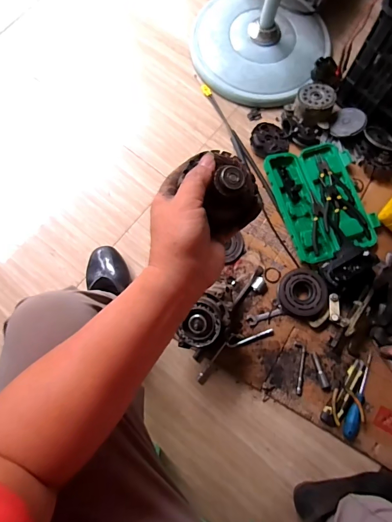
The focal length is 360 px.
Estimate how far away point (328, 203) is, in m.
0.866
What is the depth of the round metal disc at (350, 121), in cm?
92.8
